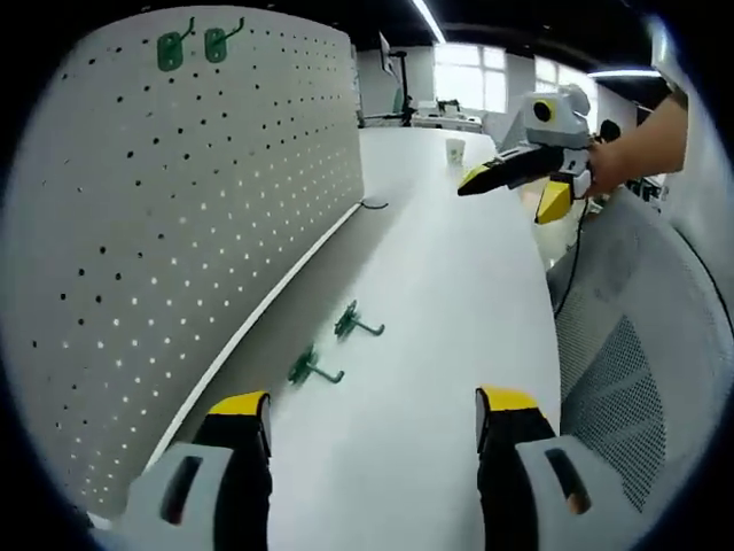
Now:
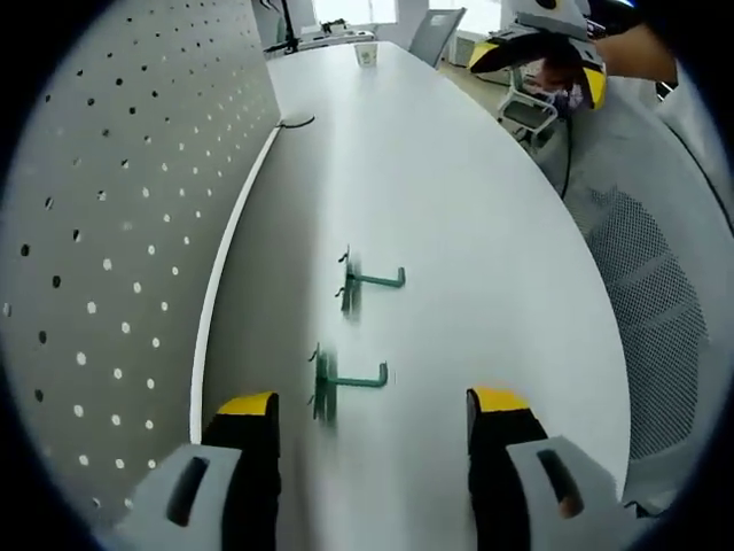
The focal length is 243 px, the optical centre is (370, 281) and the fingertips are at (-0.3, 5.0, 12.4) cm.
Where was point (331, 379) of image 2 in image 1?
[310, 366]
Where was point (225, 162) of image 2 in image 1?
[287, 227]
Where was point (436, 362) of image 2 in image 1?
[375, 384]
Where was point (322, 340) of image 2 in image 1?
[317, 345]
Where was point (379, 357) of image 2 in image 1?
[342, 367]
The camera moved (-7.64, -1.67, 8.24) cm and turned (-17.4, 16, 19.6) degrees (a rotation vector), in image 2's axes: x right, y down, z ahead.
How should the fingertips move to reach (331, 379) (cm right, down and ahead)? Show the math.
Same point in image 1: (310, 366)
Lens distortion: small
Without the rotation = (310, 366) rotated by (17.4, -16, -19.6) degrees = (261, 321)
Shift in x = 261 - 331 = -70 px
Pixels from centre = 261 - 370 = -109 px
Depth = (focal length * move right - pixels from centre * move ahead) / shift = (243 * (-7.64) - (-109) * 8.24) / (-70) = (-1856.52 - (-898.16)) / (-70) = -958.36 / (-70) = 13.7 cm
Right of the camera ~ -2.4 cm
Down from the camera ~ 6.0 cm
Offset = (right, down, depth) - fingertips = (-2.4, 6.0, 13.7) - (-0.3, 5.0, 12.4) = (-2.1, 1.0, 1.3) cm
Is that point where the fingertips would close? maybe
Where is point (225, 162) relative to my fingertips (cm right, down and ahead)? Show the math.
Same point in image 1: (287, 227)
Lens distortion: too large to triangulate
Estimated depth ~ 18.1 cm
Right of the camera ~ -13.9 cm
Down from the camera ~ -11.3 cm
Offset = (right, down, depth) - fingertips = (-13.9, -11.3, 18.1) - (-0.3, 5.0, 12.4) = (-13.6, -16.3, 5.7) cm
Is that point where the fingertips would close? no
